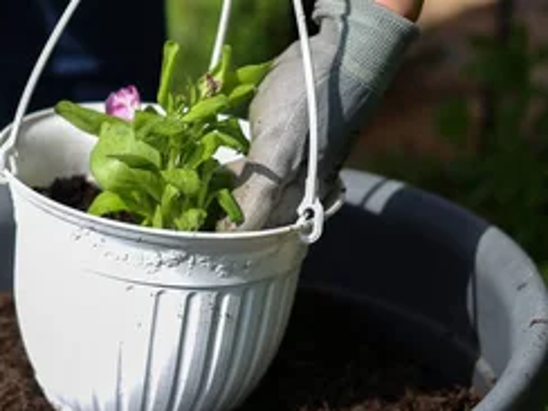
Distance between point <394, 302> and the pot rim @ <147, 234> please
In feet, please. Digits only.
1.1
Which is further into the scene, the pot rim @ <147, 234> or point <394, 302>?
point <394, 302>
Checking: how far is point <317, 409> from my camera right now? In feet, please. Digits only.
5.4
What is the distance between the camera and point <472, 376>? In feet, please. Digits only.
5.5
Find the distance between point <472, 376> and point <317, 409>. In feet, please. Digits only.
0.4
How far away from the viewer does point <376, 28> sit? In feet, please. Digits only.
5.1
